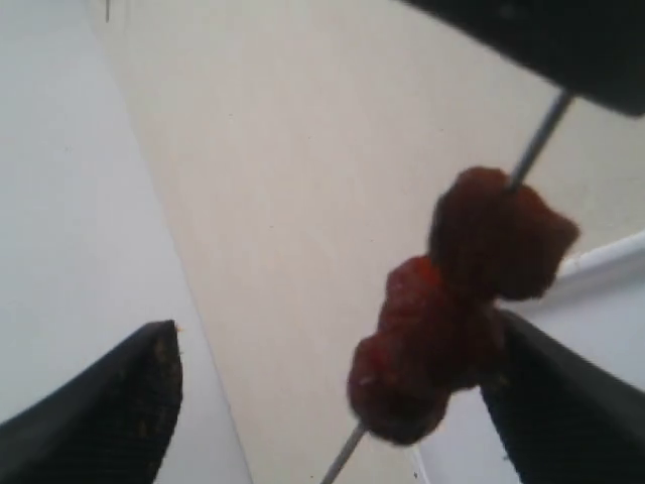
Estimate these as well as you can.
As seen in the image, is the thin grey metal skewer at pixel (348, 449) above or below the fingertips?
below
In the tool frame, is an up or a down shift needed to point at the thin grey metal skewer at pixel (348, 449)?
down
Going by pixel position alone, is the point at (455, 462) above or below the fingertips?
below
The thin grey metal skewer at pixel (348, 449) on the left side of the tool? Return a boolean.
false
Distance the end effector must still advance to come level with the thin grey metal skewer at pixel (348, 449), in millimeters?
166
